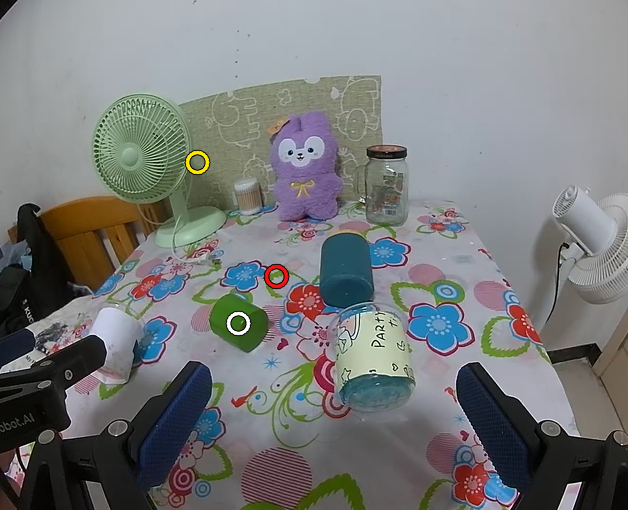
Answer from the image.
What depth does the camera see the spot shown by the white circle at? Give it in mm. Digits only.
290

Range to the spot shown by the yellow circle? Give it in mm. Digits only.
658

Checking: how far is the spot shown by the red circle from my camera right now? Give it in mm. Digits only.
434

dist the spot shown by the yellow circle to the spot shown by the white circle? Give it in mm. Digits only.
518

